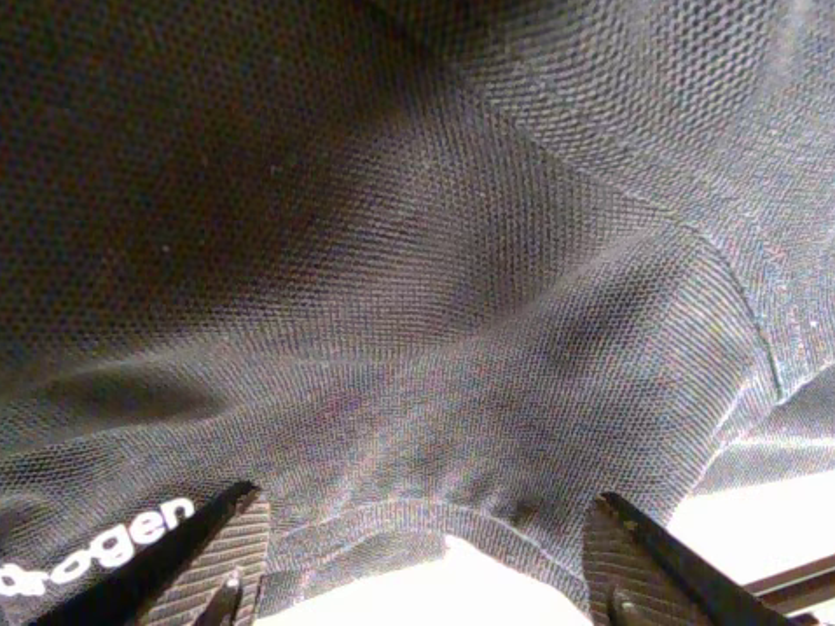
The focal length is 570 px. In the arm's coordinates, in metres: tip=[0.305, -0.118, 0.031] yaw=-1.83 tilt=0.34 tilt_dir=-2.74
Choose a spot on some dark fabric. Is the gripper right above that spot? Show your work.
Dark fabric: pixel (434, 261)
Going straight down, the gripper lands at: (400, 403)
Offset right in the image ~ 0.004 m
Offset up in the image ~ 0.040 m
Image right, in the arm's axes = (cos(yaw), sin(yaw)) = (cos(-1.83), sin(-1.83)) = (-0.256, -0.967)
Image up, in the arm's axes = (-sin(yaw), cos(yaw)) = (0.967, -0.256)
Move = offset right * image right + offset up * image up = 0.004 * (-0.256, -0.967) + 0.040 * (0.967, -0.256) = (0.038, -0.014) m
New position = tip + move = (0.305, -0.118) + (0.038, -0.014) = (0.343, -0.132) m
Length of the move = sqrt(0.038**2 + (-0.014)**2) = 0.040 m
Lined up (within 0.02 m)? 0.040 >= 0.02, so no
